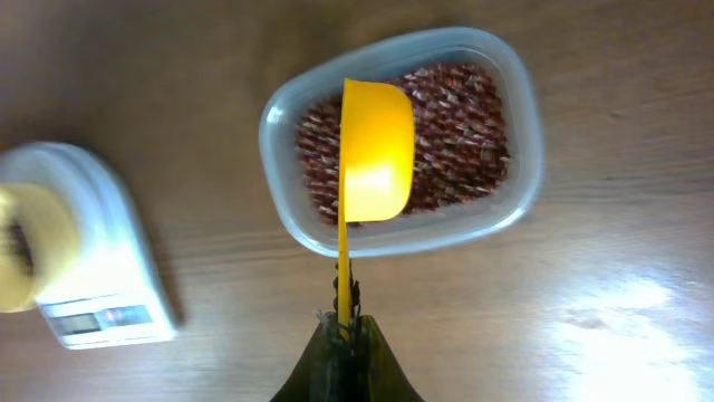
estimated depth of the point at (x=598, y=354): 27.7cm
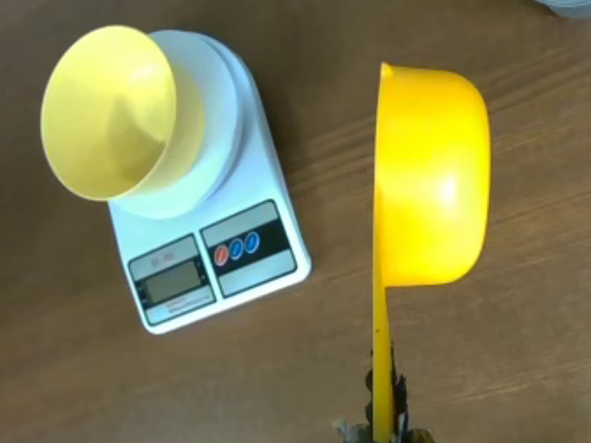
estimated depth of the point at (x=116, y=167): 46.3cm
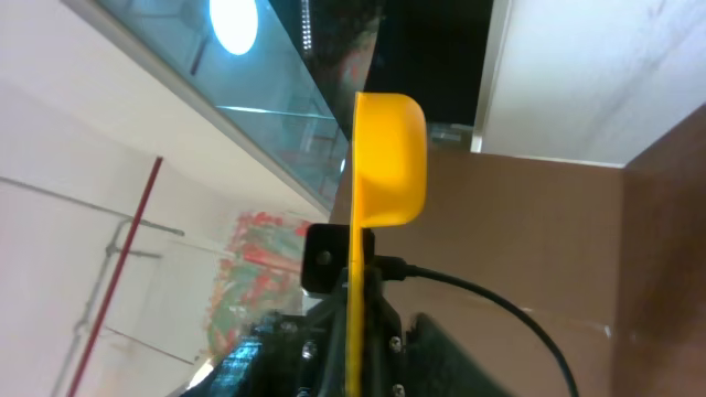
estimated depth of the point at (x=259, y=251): 199.0cm
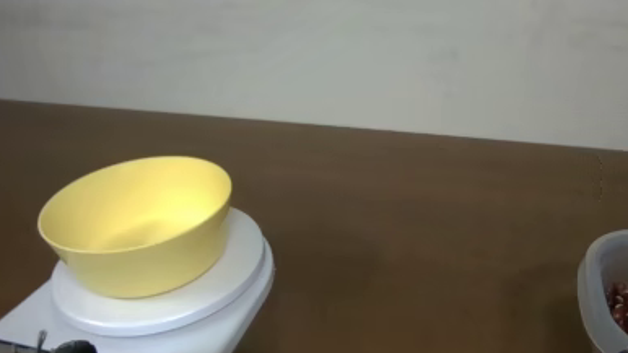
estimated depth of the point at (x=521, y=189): 49.8cm
